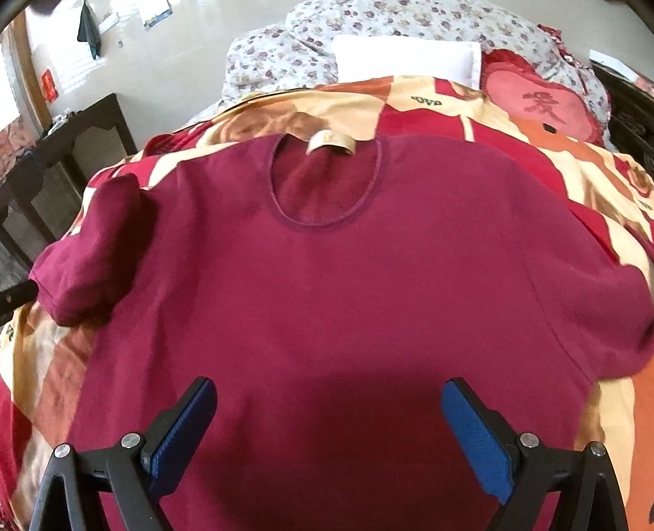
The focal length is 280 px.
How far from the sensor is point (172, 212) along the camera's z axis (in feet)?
0.752

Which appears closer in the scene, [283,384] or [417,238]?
[283,384]

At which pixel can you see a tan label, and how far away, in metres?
(328, 137), 0.228 metres

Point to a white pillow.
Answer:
[406,59]

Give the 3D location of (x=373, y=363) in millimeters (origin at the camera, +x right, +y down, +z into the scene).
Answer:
(25, 51, 141)

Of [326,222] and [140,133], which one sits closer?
[326,222]

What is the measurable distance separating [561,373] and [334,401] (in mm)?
134

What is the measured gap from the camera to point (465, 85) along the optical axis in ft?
1.882

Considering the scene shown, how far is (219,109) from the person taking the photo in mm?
772

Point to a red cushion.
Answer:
[541, 105]

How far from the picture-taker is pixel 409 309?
15.3 cm

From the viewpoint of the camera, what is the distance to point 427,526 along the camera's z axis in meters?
0.082

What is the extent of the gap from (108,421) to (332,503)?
160mm

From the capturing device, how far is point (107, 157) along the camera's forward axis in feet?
4.671

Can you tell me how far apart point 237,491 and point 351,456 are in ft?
0.208

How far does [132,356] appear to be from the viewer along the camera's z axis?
160 millimetres

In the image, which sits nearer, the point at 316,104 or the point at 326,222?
the point at 326,222

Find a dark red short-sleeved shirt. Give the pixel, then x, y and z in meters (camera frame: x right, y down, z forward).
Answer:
(345, 287), at (0.012, 0.014, 0.173)

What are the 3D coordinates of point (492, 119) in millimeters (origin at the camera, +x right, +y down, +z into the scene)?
(266, -249, 358)

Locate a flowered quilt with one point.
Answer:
[391,29]

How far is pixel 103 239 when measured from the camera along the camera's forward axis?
0.181m

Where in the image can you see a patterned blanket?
(552, 162)
